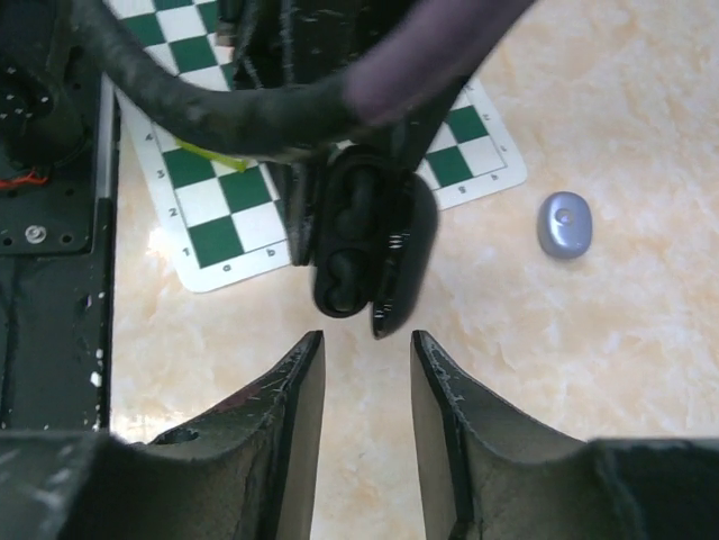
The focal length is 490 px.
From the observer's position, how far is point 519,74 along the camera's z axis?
0.509 metres

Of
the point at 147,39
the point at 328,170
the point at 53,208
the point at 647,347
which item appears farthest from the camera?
the point at 147,39

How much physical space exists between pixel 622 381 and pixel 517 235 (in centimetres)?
15.9

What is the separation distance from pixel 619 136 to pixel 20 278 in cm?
56.5

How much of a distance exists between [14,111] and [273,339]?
22.6 centimetres

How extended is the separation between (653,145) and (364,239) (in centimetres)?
47.6

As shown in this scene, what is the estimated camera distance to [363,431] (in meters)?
0.373

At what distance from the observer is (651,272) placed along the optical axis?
17.88 inches

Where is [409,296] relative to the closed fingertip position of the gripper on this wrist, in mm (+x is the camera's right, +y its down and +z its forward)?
(15, -12, 23)

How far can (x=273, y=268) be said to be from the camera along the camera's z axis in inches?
15.88

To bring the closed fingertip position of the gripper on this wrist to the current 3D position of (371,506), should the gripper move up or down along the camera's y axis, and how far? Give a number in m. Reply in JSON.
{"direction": "down", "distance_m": 0.154}

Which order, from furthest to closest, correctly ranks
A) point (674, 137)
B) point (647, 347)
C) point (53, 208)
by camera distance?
point (674, 137), point (647, 347), point (53, 208)

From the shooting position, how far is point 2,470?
3.3 cm

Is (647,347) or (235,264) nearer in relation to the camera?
(235,264)

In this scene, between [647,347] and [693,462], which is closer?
[693,462]

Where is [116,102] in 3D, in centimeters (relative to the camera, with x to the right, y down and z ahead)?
(-21.3, -14.6, 43.4)

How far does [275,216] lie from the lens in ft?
1.371

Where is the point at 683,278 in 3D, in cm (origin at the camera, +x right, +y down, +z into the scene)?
(31.7, 0.8, 45.8)

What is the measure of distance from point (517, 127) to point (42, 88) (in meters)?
0.400

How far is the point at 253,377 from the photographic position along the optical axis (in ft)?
1.231

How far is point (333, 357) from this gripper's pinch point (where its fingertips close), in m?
0.246

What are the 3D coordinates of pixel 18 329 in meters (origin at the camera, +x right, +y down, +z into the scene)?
(-0.248, 0.043, 0.360)

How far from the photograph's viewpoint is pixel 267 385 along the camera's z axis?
100 millimetres

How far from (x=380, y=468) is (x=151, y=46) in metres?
0.422

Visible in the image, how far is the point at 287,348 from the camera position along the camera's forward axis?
0.386 metres

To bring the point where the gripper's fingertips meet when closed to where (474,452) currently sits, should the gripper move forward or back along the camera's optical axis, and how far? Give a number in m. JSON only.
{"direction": "back", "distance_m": 0.087}

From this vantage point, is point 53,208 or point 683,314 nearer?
point 53,208
